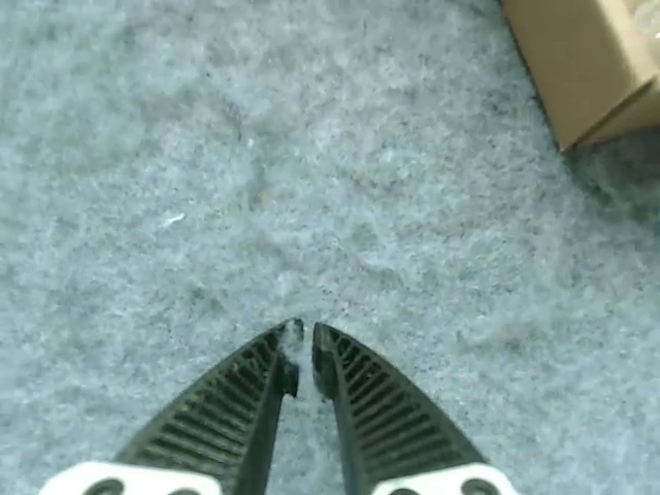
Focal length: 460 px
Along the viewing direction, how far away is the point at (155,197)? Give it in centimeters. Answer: Close to 14.4 cm.
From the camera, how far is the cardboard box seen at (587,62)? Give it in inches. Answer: Its depth is about 4.5 in.
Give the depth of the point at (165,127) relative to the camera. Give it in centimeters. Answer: Maybe 14.7 cm.
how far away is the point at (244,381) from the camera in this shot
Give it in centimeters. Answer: Estimated at 10.0 cm.
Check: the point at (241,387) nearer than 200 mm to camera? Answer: yes
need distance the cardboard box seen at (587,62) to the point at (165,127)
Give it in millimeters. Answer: Around 120 mm, point to point.
